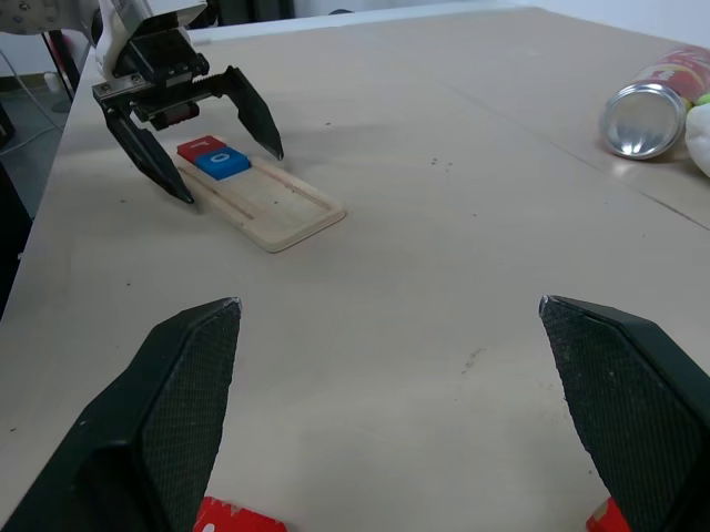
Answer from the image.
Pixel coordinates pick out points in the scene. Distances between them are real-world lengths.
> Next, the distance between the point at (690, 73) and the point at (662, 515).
367 mm
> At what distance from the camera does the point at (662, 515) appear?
64 mm
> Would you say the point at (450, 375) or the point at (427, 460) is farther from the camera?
The point at (450, 375)
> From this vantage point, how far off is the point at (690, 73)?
314 mm
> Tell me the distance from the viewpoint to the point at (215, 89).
310 mm
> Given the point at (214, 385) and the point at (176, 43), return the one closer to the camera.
The point at (214, 385)
